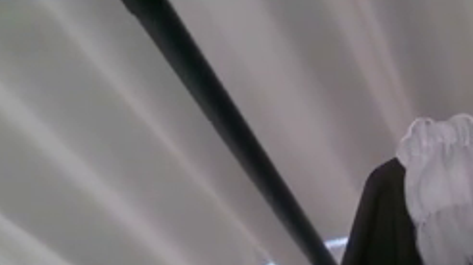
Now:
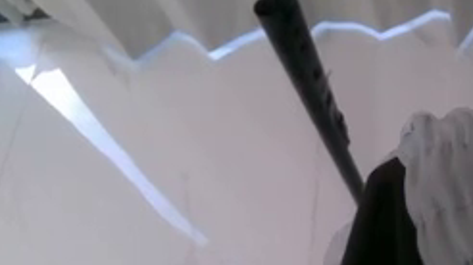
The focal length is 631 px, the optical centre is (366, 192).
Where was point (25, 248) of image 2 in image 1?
out of view
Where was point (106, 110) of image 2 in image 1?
out of view
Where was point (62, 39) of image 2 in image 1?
out of view
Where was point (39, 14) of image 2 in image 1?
out of view
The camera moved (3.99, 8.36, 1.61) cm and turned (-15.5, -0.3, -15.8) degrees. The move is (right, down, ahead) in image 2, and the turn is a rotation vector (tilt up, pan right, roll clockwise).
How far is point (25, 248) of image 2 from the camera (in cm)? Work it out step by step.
Same point in image 1: out of view, so can't triangulate
Depth by eye ≈ 143.0 cm
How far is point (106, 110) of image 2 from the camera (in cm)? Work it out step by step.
Same point in image 1: out of view, so can't triangulate
Depth by eye ≈ 155.3 cm
